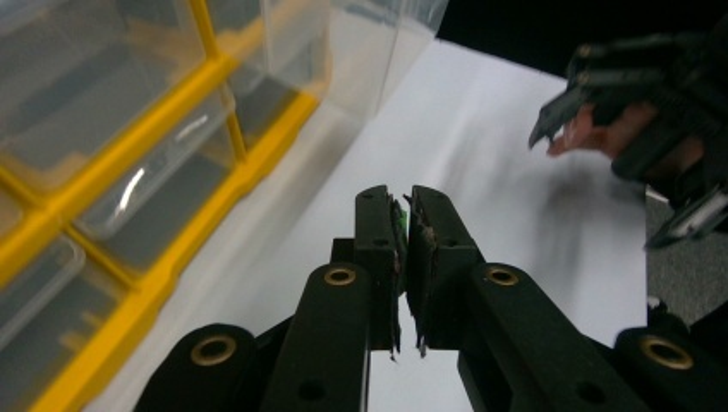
Depth to pixel (218,158), please. (Unit: mm) approximately 271 millimetres
Looking at this photo, what's the depth of pixel (138,167), in mm? approximately 193 millimetres
From pixel (138,167), how far is pixel (218,158), in mm? approximately 80 millimetres
How far is pixel (98,88) from me, looking through this camera, in mm? approximately 165 millimetres
